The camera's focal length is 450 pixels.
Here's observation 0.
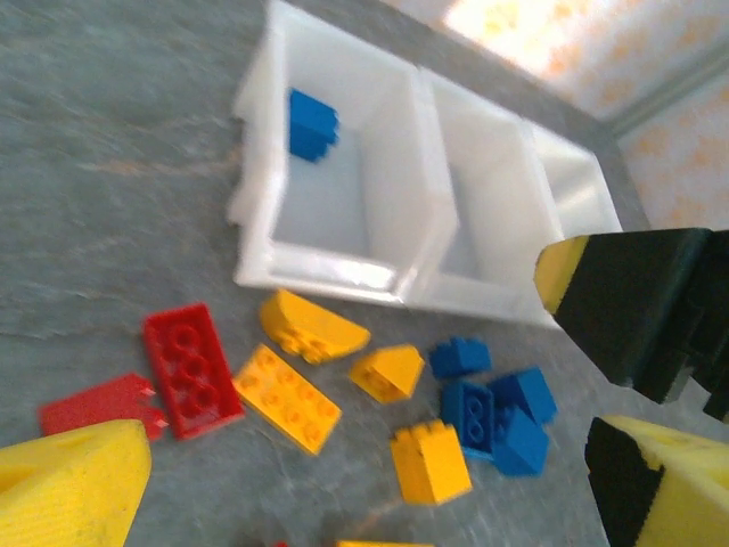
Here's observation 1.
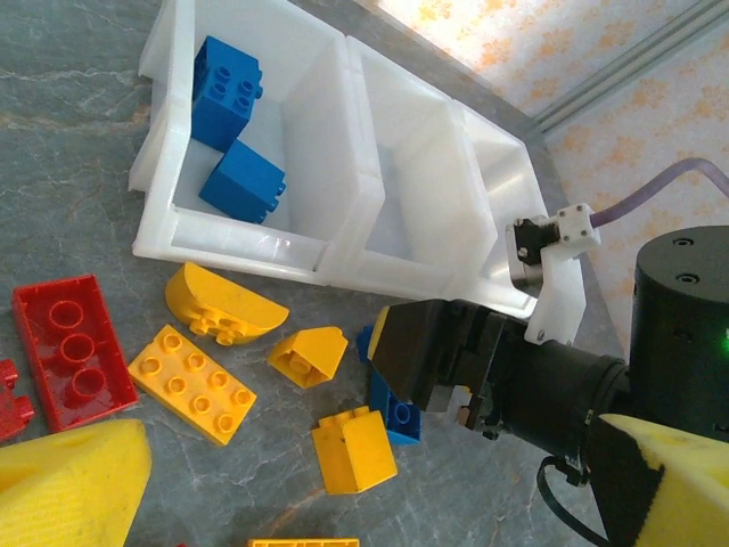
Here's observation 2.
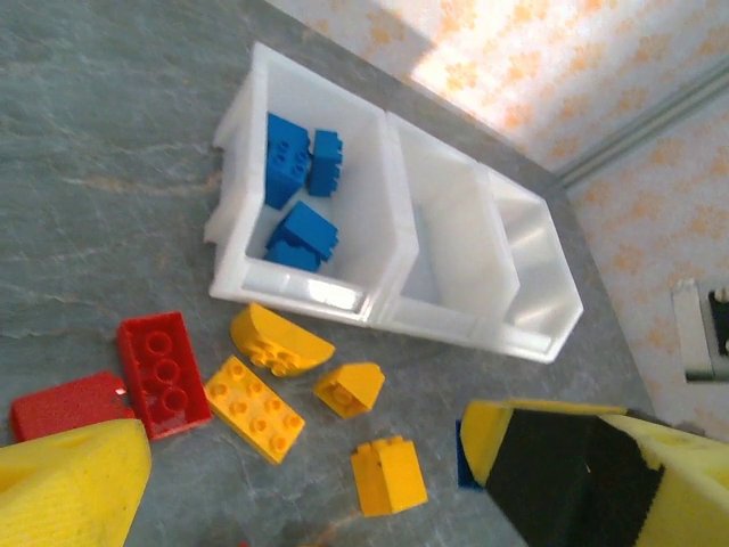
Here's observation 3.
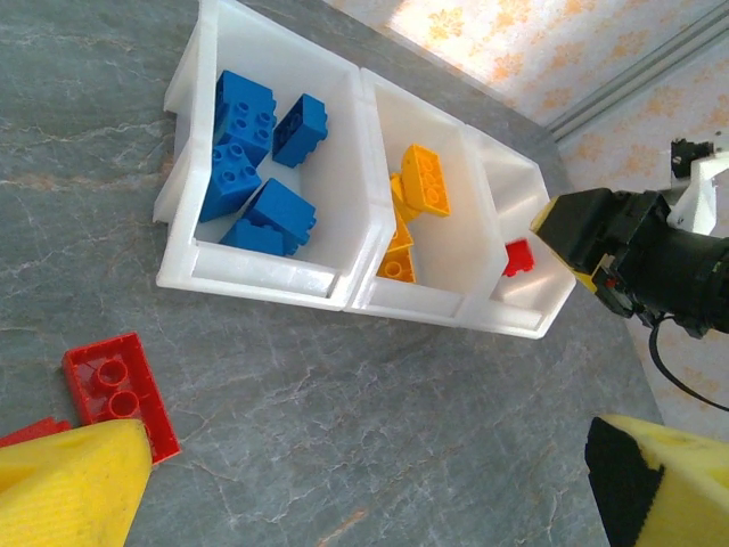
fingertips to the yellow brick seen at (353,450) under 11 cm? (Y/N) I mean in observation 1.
N

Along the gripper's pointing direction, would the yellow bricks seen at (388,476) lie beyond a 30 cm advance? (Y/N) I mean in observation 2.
N

